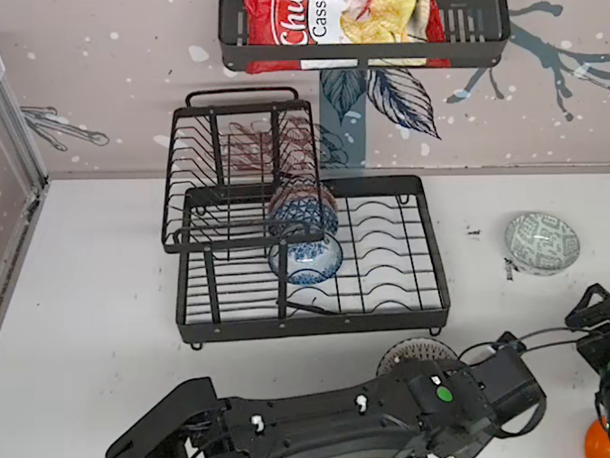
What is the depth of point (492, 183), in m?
1.261
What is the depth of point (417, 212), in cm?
115.7
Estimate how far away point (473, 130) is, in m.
1.238
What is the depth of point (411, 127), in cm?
124.1
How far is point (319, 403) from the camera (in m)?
0.532
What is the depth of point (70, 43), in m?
1.089
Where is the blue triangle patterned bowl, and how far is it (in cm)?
(303, 208), 112.5 cm
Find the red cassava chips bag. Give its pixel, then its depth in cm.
(310, 4), 91.3 cm
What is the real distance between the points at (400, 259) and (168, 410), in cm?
64.8
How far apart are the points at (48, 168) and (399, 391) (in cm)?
96.3
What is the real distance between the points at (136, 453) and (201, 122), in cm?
58.4
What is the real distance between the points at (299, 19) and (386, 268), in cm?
41.6
